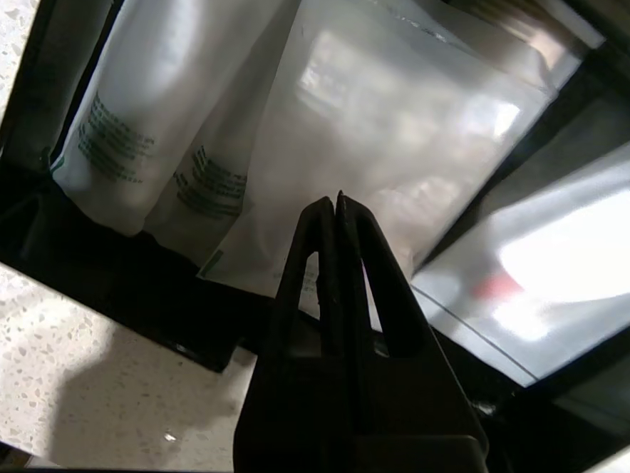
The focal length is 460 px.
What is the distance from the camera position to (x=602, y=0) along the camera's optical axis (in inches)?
2.96

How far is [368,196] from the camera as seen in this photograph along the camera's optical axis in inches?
5.30

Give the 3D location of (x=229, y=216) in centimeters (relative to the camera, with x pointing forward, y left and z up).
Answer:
(13.8, 2.6, 0.6)

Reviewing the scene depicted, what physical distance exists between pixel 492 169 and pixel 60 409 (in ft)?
0.715

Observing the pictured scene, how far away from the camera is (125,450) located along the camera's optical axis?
23.1 centimetres

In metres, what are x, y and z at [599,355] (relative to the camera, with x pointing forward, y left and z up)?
(0.171, -0.103, -0.043)

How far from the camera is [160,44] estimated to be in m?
0.116

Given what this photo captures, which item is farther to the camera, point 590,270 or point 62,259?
point 590,270

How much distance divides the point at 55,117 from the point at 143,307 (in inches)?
2.35

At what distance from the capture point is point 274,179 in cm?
13.0

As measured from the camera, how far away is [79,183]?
0.434ft

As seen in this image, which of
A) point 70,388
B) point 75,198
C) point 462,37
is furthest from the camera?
point 70,388

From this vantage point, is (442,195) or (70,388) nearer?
(442,195)

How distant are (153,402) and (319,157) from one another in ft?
0.504

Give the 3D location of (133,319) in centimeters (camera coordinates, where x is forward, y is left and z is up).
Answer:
(12.7, 5.1, -2.3)

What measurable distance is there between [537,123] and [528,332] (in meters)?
0.073

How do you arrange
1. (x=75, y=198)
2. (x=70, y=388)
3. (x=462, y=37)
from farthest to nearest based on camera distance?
(x=70, y=388) → (x=75, y=198) → (x=462, y=37)

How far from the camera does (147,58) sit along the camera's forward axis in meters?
0.117

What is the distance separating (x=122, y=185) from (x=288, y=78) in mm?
56

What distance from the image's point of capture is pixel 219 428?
223 mm

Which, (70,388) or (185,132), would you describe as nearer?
(185,132)

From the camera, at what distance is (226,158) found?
129 millimetres

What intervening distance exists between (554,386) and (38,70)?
0.651 ft
